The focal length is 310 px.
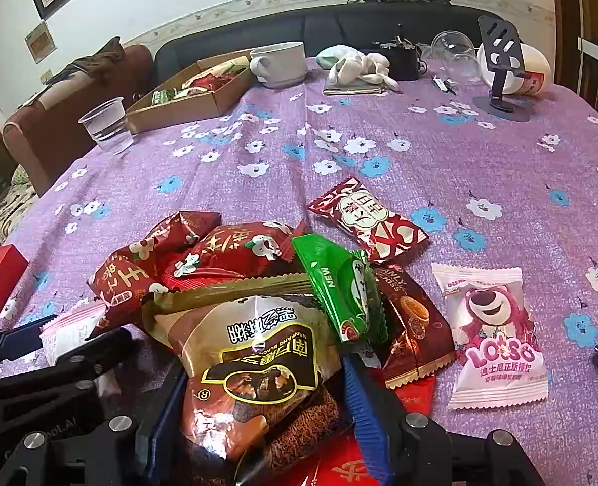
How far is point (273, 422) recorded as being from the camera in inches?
3.01

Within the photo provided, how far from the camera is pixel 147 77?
141.0 centimetres

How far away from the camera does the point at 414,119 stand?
296mm

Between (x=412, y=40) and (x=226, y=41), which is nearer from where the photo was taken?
(x=412, y=40)

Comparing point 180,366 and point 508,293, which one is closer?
point 180,366

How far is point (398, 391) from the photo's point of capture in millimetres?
110

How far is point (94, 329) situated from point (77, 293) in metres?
0.105

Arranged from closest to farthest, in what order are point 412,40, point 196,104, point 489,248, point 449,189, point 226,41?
point 489,248, point 449,189, point 196,104, point 412,40, point 226,41

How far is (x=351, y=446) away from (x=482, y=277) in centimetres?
10.4

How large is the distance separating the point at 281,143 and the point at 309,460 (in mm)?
260

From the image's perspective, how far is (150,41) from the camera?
1437 mm

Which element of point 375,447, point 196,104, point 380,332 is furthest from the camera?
point 196,104

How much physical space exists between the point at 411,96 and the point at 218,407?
399mm

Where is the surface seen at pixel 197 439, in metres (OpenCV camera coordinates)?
(-0.028, 0.055, 0.072)

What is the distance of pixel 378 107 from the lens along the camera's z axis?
1.080 feet

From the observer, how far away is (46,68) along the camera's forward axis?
4.985 ft

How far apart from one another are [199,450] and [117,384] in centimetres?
9.5

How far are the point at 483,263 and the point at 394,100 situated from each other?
264mm

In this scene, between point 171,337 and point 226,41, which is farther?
point 226,41

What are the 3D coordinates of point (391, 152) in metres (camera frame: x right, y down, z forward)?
(0.078, -0.077, 0.248)

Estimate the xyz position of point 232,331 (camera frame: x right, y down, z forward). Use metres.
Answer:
(-0.023, 0.030, 0.102)

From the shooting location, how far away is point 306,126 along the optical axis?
29.3 cm

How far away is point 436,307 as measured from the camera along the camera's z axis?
0.145 m
